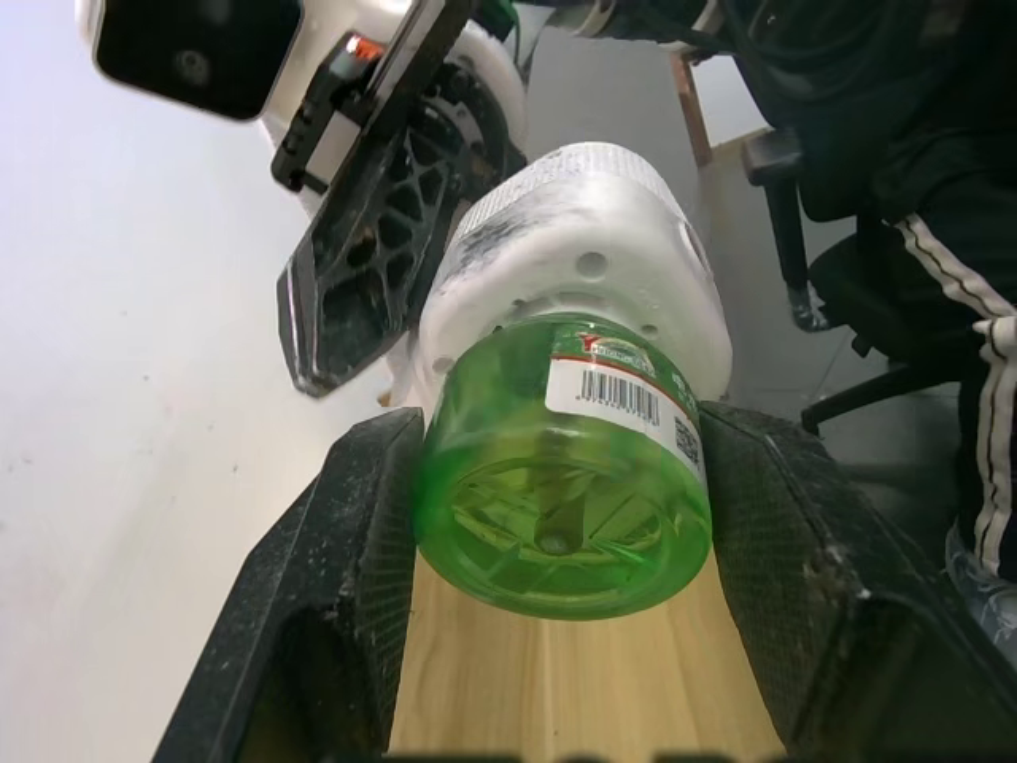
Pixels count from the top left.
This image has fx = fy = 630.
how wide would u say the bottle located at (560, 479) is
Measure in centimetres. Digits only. 3.9
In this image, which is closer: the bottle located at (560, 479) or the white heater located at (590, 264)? bottle
